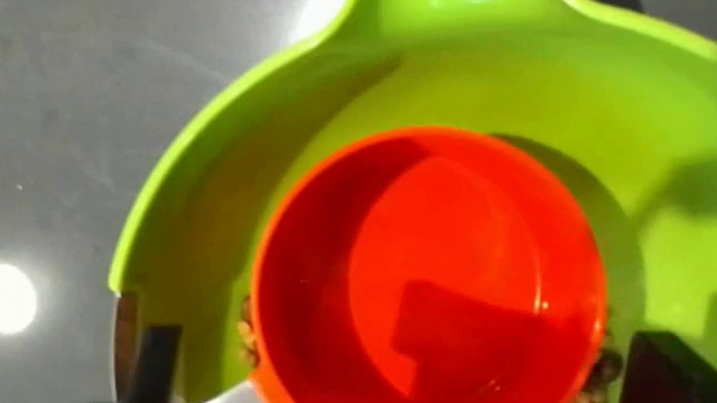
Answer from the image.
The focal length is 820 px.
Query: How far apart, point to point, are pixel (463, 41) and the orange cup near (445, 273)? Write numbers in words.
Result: Eight centimetres.
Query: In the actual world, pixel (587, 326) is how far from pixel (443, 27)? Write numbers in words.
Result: Nine centimetres.
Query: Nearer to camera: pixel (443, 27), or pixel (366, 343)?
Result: Pixel (443, 27).
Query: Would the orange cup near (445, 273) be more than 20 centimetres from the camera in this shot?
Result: Yes.
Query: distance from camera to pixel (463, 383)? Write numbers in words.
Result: Twenty-six centimetres.
